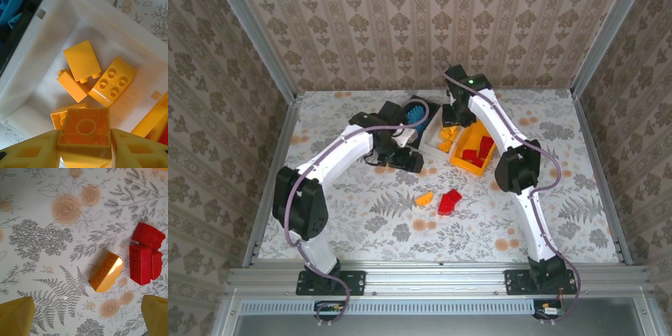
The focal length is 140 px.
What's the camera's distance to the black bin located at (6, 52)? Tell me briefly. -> Close to 11.6 cm.
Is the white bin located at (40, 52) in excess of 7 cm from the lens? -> yes
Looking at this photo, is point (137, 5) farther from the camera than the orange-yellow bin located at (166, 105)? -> yes
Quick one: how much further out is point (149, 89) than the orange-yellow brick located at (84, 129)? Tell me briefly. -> That's about 2.6 cm.
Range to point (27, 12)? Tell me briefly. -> 10.9 cm from the camera.
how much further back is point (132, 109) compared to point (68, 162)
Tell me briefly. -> About 3.5 cm.
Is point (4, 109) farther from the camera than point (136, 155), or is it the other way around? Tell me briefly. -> point (4, 109)
